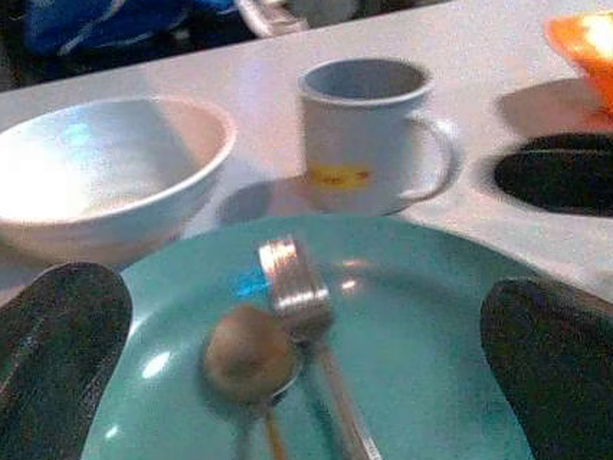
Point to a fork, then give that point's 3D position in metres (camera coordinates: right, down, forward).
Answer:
(315, 342), at (0.004, 0.048, 0.249)

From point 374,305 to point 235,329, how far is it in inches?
2.51

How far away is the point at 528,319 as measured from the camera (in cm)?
9.0

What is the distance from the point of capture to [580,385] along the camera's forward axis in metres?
0.078

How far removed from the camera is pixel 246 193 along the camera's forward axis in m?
0.388

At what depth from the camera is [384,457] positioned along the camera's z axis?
20.9 centimetres

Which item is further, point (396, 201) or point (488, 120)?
point (488, 120)

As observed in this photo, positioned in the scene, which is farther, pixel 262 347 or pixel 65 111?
pixel 65 111

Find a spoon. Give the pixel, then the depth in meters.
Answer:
[251, 361], 0.240 meters

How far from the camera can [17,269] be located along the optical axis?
1.072ft

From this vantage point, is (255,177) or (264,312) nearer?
(264,312)

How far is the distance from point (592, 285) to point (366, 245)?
0.364 ft

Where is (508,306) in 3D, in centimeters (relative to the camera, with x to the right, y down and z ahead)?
(3.2, 1.2, 9.7)

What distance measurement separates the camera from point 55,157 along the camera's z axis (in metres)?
0.358

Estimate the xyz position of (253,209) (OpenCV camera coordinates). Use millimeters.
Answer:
(-34, -13, 371)

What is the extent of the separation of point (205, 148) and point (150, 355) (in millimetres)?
148

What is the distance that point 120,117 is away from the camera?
0.377m

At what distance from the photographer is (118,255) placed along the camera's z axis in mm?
285

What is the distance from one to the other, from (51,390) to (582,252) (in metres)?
0.303
